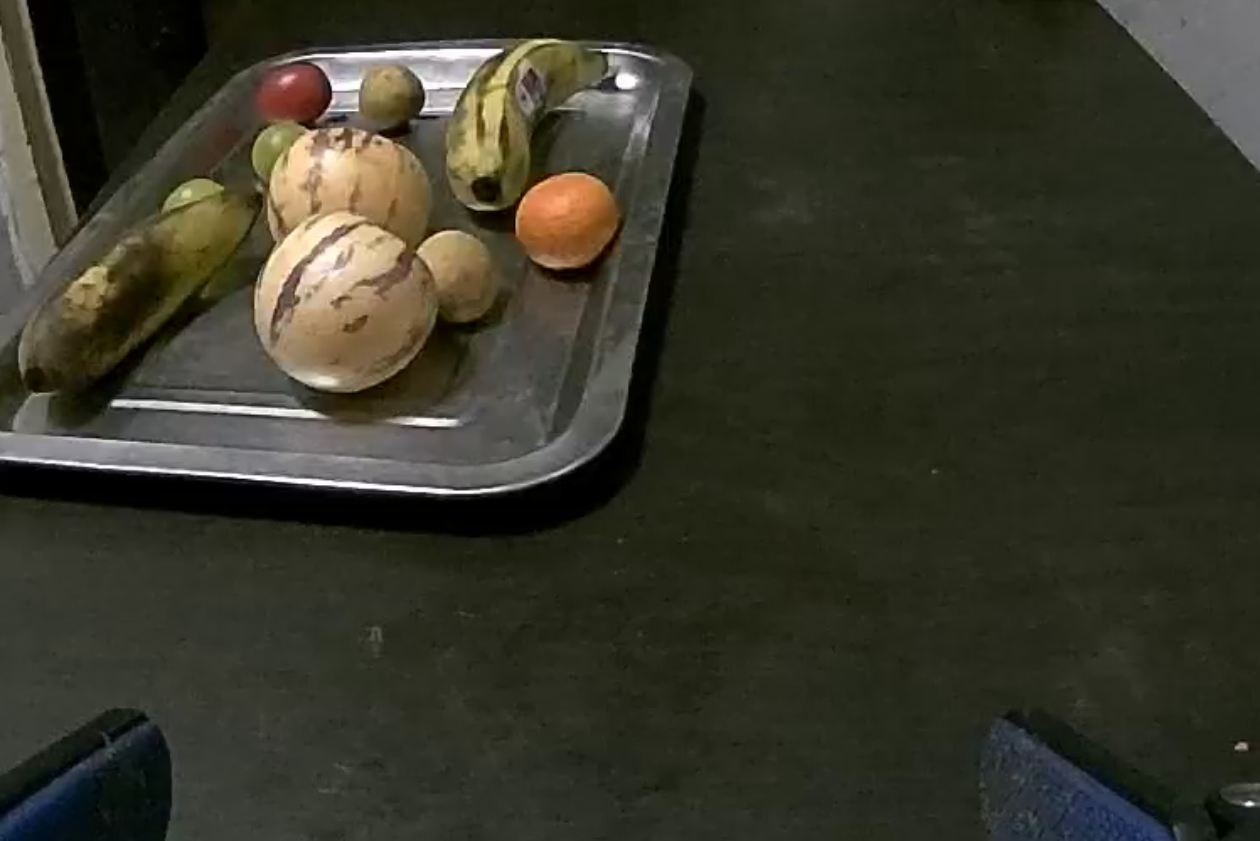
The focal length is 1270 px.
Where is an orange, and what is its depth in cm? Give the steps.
Position in the image: (563, 221)
Edges: (529, 260), (606, 184)
Size in the image = √((606 − 529)² + (260 − 184)²) = 108 px
True size ≈ 3.4 cm
Depth = focal length × true size ÷ size in the image = 1270 × 3.4 ÷ 108 = 40.0 cm
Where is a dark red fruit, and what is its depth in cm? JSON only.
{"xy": [288, 90], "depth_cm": 51.0}
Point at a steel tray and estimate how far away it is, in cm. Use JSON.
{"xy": [563, 437], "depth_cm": 32.0}
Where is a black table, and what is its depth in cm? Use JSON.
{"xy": [898, 519], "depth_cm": 30.8}
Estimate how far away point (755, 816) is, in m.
0.239
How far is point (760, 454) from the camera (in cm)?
33.1
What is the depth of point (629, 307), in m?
0.364
